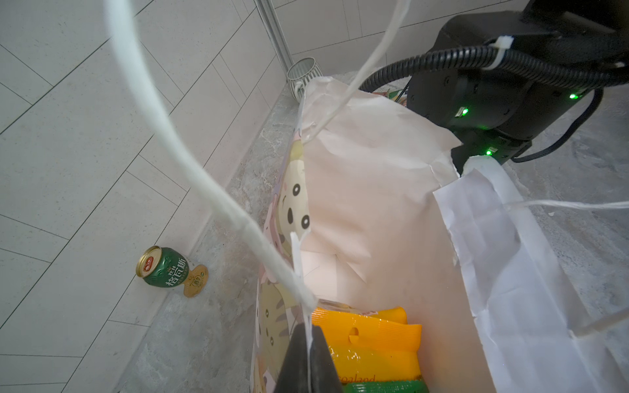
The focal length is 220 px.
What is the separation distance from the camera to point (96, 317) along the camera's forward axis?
0.400 metres

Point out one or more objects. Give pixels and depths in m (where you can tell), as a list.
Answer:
- cord handle (190, 163)
- green-and-gold drink can (167, 272): 0.377 m
- yellow-orange snack packet (371, 340)

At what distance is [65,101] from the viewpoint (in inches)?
13.26

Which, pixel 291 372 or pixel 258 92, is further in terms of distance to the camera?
pixel 258 92

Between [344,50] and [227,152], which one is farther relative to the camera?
[344,50]

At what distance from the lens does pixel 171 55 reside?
45.4 cm

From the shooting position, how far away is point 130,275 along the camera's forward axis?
43.9cm

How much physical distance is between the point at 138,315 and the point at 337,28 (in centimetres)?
83.9

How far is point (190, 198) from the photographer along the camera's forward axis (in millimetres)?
527

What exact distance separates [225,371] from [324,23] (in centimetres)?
81.5

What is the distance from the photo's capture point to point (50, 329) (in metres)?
0.351

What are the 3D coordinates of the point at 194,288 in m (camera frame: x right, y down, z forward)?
(-0.213, 0.145, 0.427)

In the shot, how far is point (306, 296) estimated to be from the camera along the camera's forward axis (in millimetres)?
86

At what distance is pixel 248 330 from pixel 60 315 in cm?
30.9

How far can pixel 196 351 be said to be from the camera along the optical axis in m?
0.391

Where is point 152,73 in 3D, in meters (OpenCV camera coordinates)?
(-0.298, -0.250, 0.432)

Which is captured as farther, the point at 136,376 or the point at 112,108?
the point at 136,376
